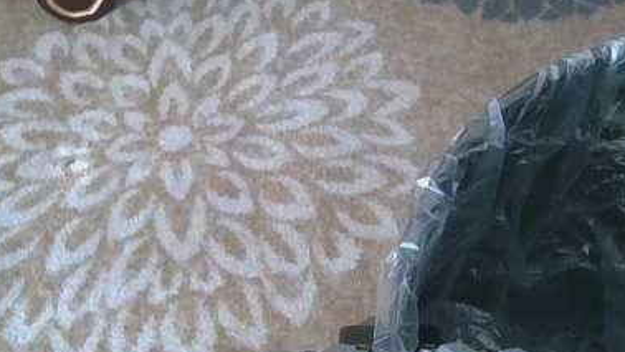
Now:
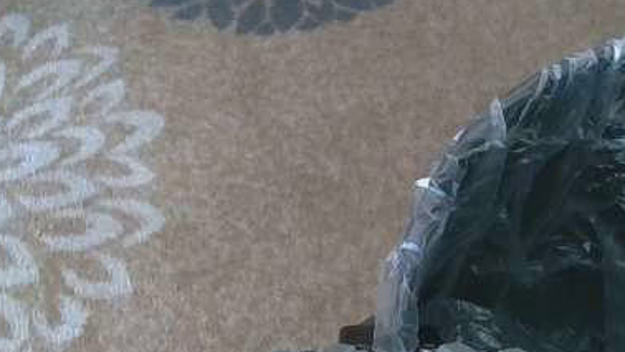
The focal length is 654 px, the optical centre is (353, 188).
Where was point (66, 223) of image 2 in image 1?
[338, 172]
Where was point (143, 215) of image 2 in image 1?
[405, 171]
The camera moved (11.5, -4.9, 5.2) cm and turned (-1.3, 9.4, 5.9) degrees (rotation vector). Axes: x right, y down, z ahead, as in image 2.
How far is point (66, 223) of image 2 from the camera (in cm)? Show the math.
In image 1: (338, 172)
Lens distortion: small
Without the rotation = (338, 172) rotated by (1.3, -9.4, -5.9) degrees = (227, 164)
Parallax in x = 227 - 66 = 161 px
Pixels from centre = 227 - 353 = -126 px
Depth = (focal length * move right - pixels from centre * move ahead) / parallax = (654 * 11.5 - (-126) * 5.2) / 161 = (7521 - (-655.2)) / 161 = 8176.2 / 161 = 50.8 cm
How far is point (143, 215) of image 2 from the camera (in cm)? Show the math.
In image 1: (405, 171)
Lens distortion: small
Without the rotation = (405, 171) rotated by (1.3, -9.4, -5.9) degrees = (295, 156)
Parallax in x = 295 - 143 = 152 px
Pixels from centre = 295 - 353 = -58 px
Depth = (focal length * move right - pixels from centre * move ahead) / parallax = (654 * 11.5 - (-58) * 5.2) / 152 = (7521 - (-301.6)) / 152 = 7822.6 / 152 = 51.5 cm
